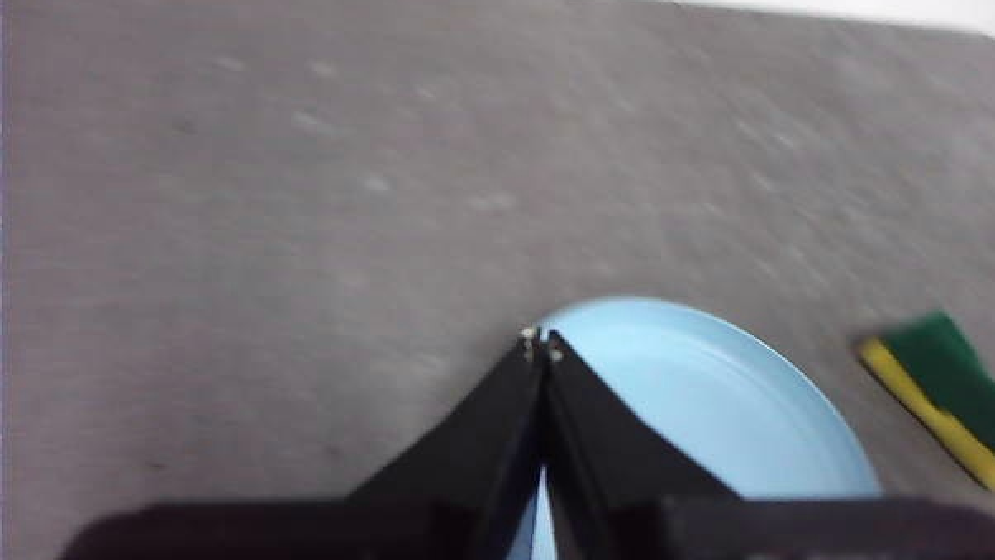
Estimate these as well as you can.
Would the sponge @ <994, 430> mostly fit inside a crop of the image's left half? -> No.
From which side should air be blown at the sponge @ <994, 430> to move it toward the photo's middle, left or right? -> Right.
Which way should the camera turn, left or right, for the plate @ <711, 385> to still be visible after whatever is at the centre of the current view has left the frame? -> Right.
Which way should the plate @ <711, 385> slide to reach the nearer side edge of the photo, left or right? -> Right.
